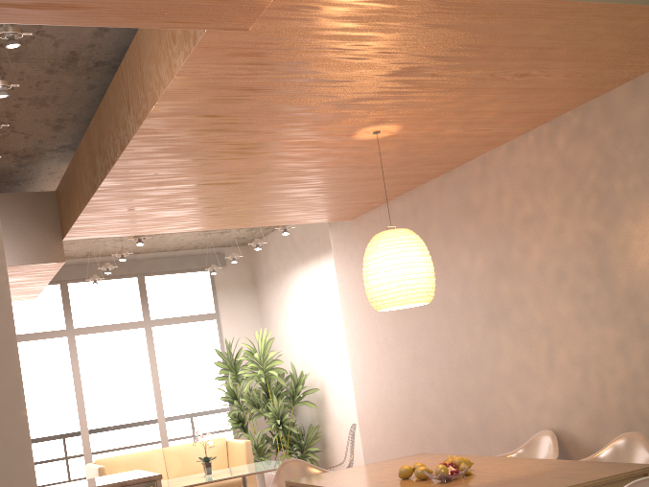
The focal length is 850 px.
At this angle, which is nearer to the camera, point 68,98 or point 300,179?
point 68,98

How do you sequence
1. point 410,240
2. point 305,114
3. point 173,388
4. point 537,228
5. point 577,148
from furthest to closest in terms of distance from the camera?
point 173,388 > point 537,228 > point 577,148 > point 410,240 > point 305,114

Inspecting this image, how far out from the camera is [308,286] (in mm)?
10485

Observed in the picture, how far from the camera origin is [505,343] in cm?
591

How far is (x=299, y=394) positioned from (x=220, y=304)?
210 cm

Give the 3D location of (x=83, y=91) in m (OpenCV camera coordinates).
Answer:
(-1.49, -0.93, 5.37)

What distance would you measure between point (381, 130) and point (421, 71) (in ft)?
3.05

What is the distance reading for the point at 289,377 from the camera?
11100 millimetres

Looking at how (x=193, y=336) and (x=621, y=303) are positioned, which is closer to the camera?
(x=621, y=303)

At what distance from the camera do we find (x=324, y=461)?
1042cm

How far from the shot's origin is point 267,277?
1164 centimetres

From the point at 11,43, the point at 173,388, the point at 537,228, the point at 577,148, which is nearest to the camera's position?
the point at 11,43

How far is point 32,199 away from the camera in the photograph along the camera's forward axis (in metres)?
6.69

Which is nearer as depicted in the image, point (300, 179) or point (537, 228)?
point (537, 228)

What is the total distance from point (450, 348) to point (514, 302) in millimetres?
890

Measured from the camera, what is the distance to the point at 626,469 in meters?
3.82

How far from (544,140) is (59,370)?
7.44 meters

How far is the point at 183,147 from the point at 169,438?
23.7 feet

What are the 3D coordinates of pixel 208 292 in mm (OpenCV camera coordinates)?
(-1616, 688, 11761)

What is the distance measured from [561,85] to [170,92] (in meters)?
2.14

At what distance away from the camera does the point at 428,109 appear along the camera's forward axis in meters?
4.77

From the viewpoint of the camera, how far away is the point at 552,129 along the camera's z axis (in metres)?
5.40

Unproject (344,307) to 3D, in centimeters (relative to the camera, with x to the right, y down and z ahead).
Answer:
(19, 61, 808)
